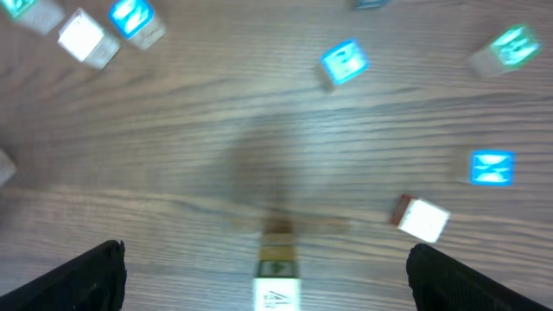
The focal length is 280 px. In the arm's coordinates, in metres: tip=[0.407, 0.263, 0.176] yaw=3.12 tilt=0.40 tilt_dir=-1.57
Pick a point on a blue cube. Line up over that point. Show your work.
Blue cube: pixel (344, 60)
Where the gripper would land: (276, 184)
Error right in the image ≈ 0.057 m
Error up in the image ≈ 0.110 m
Image right, in the arm's axes = (cos(yaw), sin(yaw)) = (cos(3.12), sin(3.12)) = (-1.000, 0.022)
Image up, in the arm's axes = (-sin(yaw), cos(yaw)) = (-0.022, -1.000)
Move = error right × image right + error up × image up = 0.057 × (-1.000, 0.022) + 0.110 × (-0.022, -1.000) = (-0.059, -0.109) m
New position = tip + move = (0.407, 0.263) + (-0.059, -0.109) = (0.348, 0.154) m
Length of the move = √((-0.059)² + (-0.109)²) = 0.124 m
Lined up already (within 0.02 m)? 0.124 ≥ 0.02, so no
